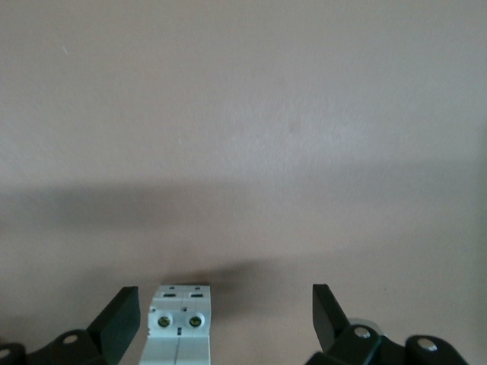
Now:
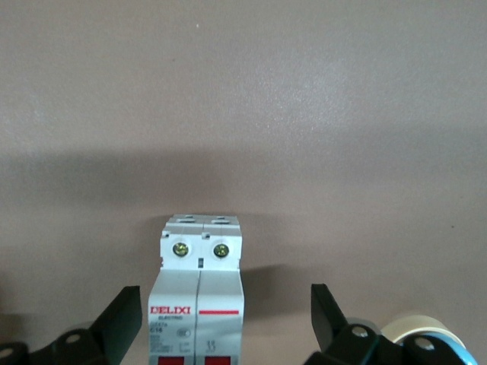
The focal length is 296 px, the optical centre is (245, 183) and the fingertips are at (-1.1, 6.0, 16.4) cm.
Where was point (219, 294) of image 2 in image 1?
[192, 358]
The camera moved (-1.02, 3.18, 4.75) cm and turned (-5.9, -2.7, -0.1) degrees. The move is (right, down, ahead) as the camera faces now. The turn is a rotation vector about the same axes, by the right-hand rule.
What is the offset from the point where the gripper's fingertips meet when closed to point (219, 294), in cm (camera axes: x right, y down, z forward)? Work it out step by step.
Match in image 1: (192, 358)
Lens distortion: small, but the point shifts too little to triangulate reliably
Depth ~ 11.3 cm
Right of the camera = (x - centre x) * depth / focal length = (219 - 245) * 11.3 / 296 = -1.0 cm
Down from the camera = (y - centre y) * depth / focal length = (294 - 183) * 11.3 / 296 = 4.2 cm
Offset = (right, down, depth) - fingertips = (-1.0, 4.2, 11.3) - (-1.1, 6.0, 16.4) = (0.1, -1.8, -5.1) cm
Would closing now pinch that exact spot? no
